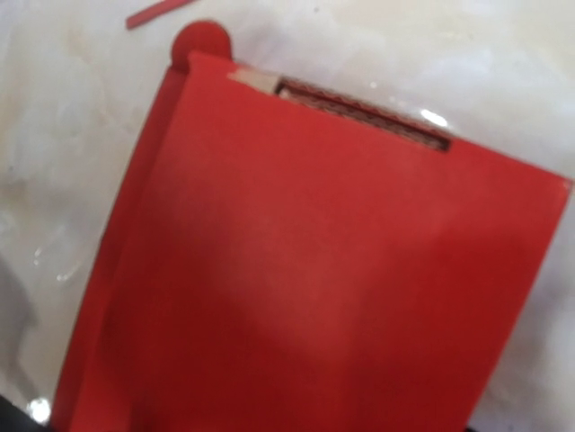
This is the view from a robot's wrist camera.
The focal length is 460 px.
200 mm — is pixel <537, 139> closer than that to the camera? (Y/N) -> Y.
300 mm — is the thin red scrap at <159, 13> closer than that to the camera? (Y/N) -> Y.
200 mm — is pixel <193, 304> closer than that to the camera? (Y/N) -> Y.
